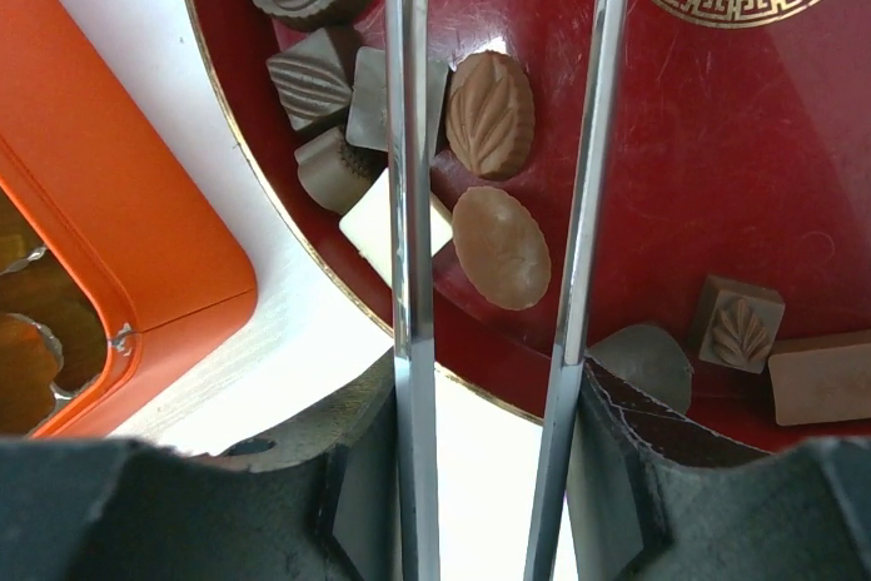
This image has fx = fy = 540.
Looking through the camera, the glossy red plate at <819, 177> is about 14 centimeters away.
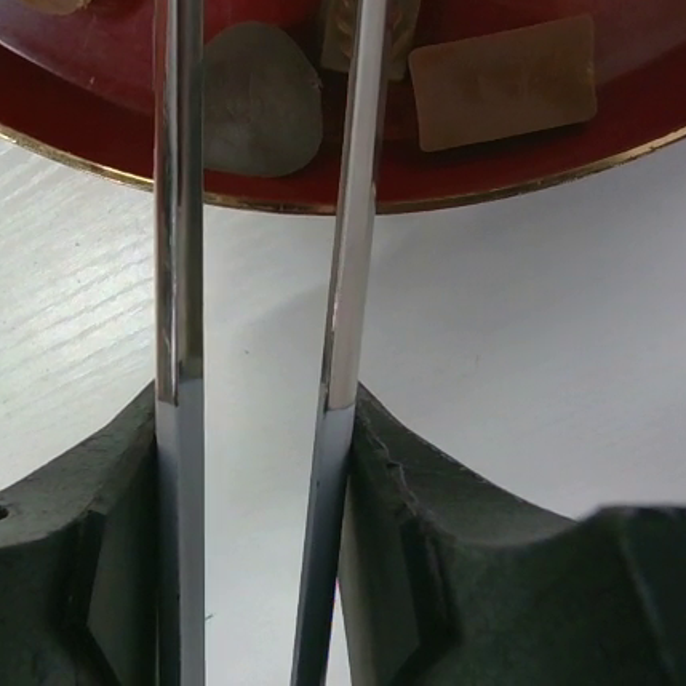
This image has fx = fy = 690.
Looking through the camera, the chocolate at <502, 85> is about 14 centimeters away.
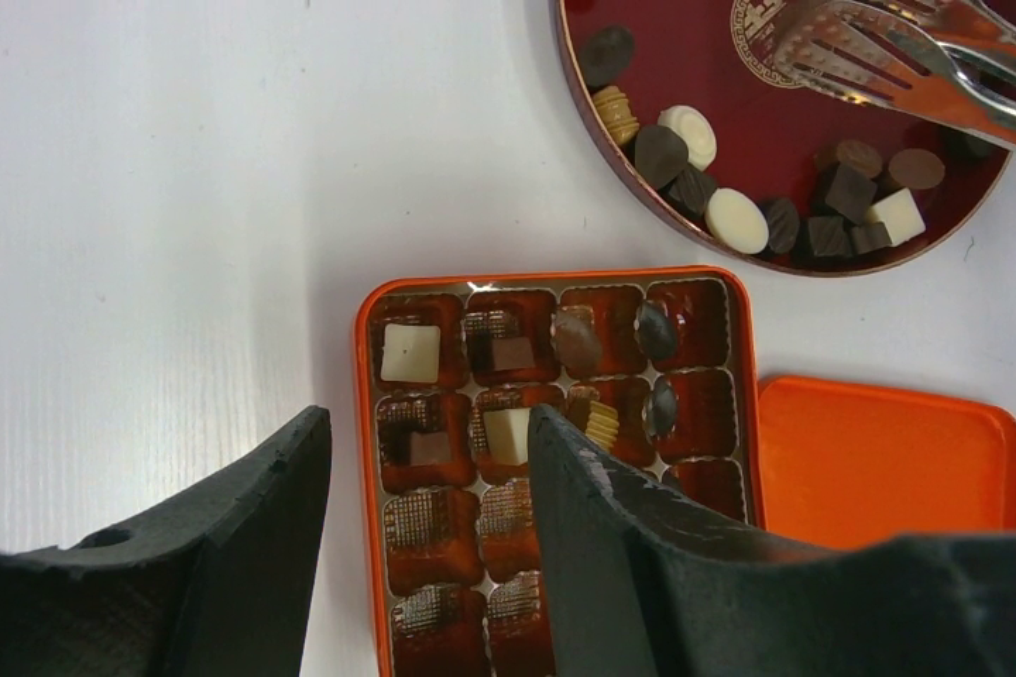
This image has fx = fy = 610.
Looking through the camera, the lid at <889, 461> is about 36 centimeters away.
